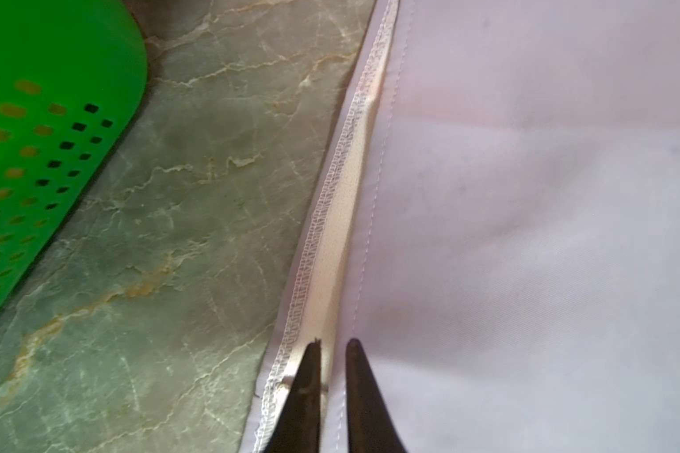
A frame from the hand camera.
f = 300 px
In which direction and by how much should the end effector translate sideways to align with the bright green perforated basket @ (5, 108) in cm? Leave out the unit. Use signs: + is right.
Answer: -8.6
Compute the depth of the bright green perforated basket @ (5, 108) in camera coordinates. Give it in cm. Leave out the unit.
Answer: 7.8
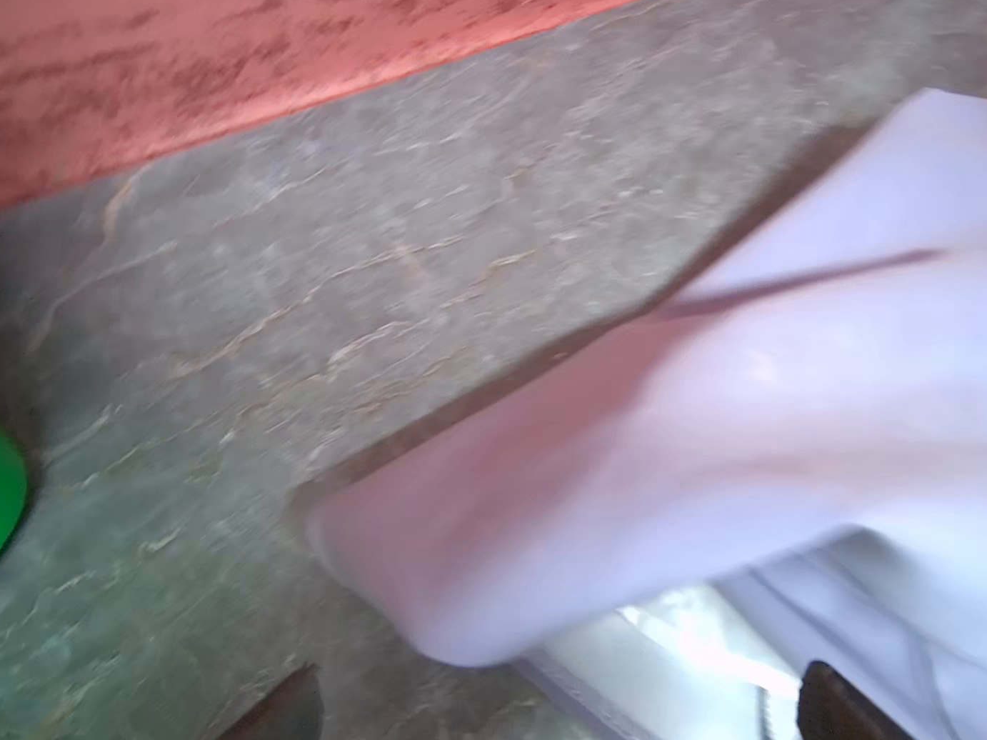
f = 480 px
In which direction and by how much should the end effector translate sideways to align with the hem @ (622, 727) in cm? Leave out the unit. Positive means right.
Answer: +2.1
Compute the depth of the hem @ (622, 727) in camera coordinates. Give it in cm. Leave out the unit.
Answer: 16.2
